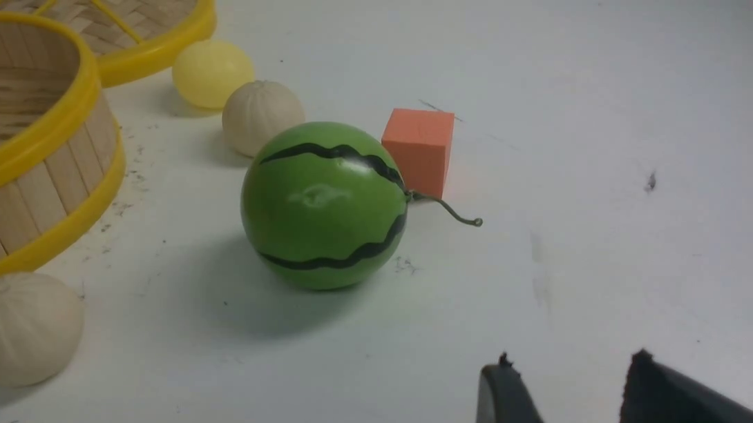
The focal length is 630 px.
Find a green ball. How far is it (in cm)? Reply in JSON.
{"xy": [325, 197], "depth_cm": 24.7}
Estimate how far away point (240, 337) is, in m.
0.281
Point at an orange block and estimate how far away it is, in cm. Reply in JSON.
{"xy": [416, 139], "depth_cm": 31.8}
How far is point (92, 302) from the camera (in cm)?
30.3
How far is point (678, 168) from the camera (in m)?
0.342
